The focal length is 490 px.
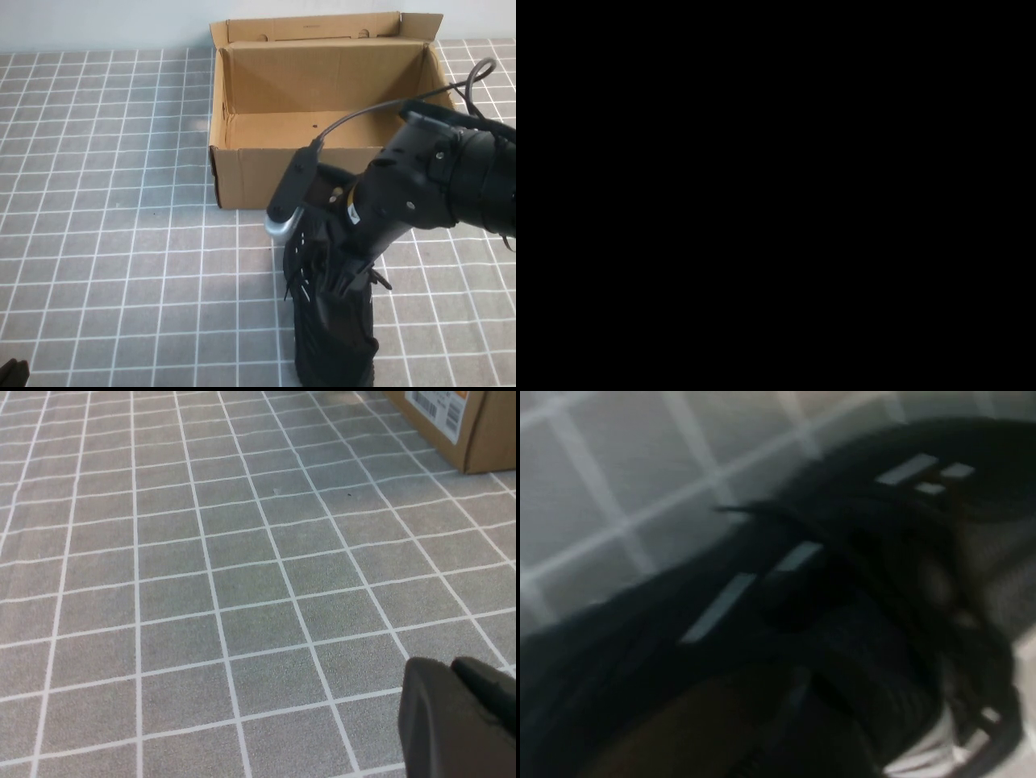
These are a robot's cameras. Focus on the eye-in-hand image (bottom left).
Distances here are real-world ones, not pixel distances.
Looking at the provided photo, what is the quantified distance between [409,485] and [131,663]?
10.21 inches

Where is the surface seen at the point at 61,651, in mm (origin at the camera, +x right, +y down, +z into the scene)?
(-111, 32, 283)

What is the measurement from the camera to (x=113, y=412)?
52.4 cm

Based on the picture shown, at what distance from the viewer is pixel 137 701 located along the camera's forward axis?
0.256 m

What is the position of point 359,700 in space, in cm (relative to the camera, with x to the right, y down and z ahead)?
(5.3, 5.4, 25.0)

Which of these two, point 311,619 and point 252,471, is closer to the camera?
point 311,619

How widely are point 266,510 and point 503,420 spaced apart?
0.187m

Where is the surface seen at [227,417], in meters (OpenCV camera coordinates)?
(-0.028, -0.183, 0.503)

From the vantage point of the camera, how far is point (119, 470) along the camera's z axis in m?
0.434

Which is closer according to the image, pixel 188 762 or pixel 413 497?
pixel 188 762

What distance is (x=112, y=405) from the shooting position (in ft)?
1.768

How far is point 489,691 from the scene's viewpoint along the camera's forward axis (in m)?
0.093

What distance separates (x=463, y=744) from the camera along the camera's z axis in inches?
2.79

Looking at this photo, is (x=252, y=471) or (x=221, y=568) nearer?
(x=221, y=568)

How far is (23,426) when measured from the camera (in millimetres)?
507

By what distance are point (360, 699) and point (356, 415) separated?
33.9 cm

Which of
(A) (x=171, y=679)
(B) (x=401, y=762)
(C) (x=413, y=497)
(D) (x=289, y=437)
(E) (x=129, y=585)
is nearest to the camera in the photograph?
(B) (x=401, y=762)

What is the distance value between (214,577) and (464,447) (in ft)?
0.737

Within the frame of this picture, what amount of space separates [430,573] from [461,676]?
23.2 centimetres

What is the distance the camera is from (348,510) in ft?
1.226

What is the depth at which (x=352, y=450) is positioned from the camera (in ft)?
1.448

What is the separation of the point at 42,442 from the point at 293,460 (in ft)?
0.807

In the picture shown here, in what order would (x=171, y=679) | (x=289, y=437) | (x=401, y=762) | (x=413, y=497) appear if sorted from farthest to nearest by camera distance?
(x=289, y=437) → (x=413, y=497) → (x=171, y=679) → (x=401, y=762)
